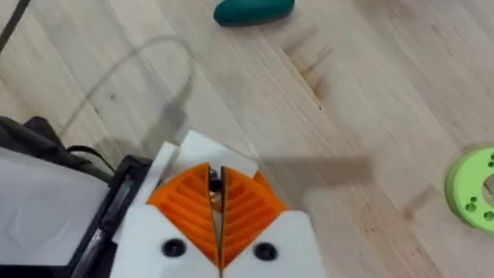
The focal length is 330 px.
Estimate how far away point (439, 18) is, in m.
0.372
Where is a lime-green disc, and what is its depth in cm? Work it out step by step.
Pixel: (478, 164)
Edges: (473, 151), (473, 226)
Size in pixels = 226 - 151 = 75 px
Actual size ≈ 7.8 cm
Distance = focal length * actual size / size in pixels = 330 * 7.8 / 75 = 34.3 cm
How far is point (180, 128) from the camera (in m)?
0.407
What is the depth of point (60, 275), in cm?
21.5
